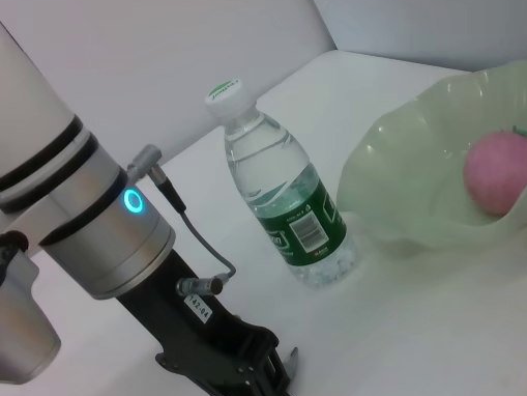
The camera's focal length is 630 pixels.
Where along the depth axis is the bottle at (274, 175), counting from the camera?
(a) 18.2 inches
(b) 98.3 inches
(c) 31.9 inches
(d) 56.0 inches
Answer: (a)
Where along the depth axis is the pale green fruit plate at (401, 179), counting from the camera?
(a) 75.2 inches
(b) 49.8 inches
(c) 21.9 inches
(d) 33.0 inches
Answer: (c)
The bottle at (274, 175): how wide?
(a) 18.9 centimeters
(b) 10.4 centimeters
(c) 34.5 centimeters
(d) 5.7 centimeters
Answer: (d)
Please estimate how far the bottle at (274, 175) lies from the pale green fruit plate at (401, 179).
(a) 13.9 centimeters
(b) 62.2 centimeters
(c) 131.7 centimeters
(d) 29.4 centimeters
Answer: (a)
